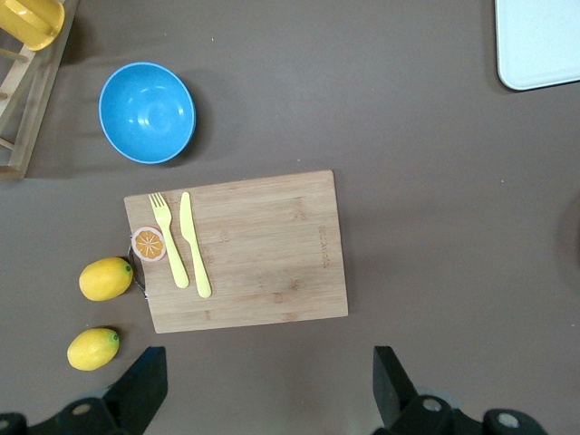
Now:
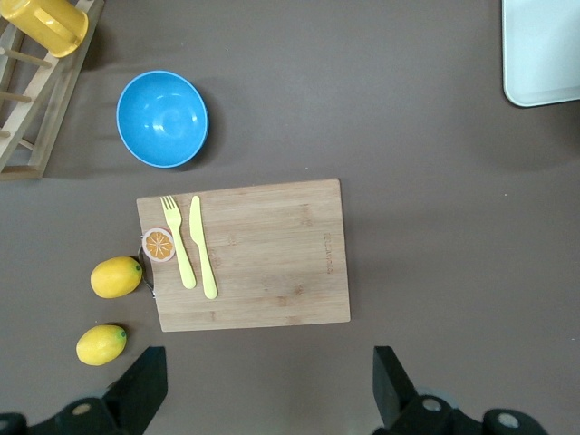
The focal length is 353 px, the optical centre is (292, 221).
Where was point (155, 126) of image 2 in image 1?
[140, 121]
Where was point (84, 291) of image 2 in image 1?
[73, 294]
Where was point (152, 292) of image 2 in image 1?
[144, 293]
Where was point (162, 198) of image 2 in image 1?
[150, 196]
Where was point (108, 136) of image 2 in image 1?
[91, 133]
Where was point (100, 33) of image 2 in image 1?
[78, 25]
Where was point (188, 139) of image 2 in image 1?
[175, 133]
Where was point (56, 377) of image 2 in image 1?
[48, 384]
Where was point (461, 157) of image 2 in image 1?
[457, 144]
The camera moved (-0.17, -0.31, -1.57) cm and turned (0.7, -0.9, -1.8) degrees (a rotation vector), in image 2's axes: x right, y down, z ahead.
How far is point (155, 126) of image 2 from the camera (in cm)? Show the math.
Same point in image 1: (140, 121)
Lens distortion: small
With the camera's turn undone = (140, 121) rotated by (-0.7, 0.9, 1.8) degrees = (150, 122)
Shift in x = 150 - 155 = -5 px, too small to triangulate
Depth ≈ 54.2 cm
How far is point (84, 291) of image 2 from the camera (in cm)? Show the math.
Same point in image 1: (73, 294)
Lens distortion: small
With the camera's turn undone = (73, 294) rotated by (-0.7, 0.9, 1.8) degrees = (78, 291)
Shift in x = 78 - 84 = -6 px, too small to triangulate
Depth ≈ 62.6 cm
